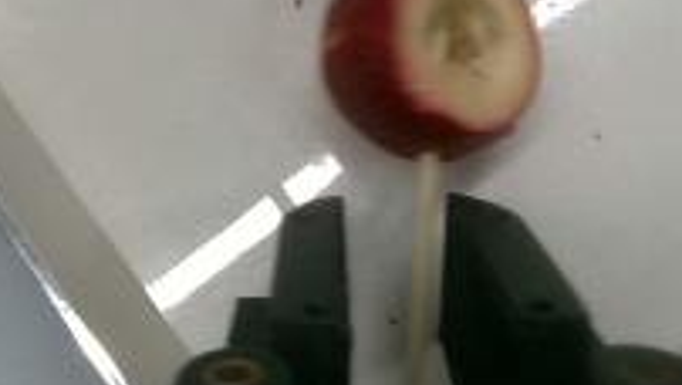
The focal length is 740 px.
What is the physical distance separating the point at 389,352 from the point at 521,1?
57 millimetres

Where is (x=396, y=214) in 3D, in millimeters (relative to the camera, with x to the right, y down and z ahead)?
(9, 4, 119)

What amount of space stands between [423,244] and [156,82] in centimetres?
5.2

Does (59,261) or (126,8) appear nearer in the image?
(59,261)

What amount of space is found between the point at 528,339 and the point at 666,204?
0.204 feet

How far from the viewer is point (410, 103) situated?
10.6 centimetres

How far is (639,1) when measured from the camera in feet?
0.423

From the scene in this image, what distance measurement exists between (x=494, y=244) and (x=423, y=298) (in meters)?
0.031

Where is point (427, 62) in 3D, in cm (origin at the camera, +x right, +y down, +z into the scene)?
(1.2, -1.9, 10.6)

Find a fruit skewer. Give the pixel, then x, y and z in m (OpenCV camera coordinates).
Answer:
(423, 302), at (0.013, 0.017, 0.115)

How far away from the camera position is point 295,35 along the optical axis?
12.5 cm

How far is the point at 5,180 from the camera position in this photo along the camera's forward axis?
0.350ft

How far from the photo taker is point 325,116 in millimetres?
122

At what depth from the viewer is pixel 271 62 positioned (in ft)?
0.407

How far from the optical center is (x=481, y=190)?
12.0 cm

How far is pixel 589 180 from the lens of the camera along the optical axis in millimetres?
121
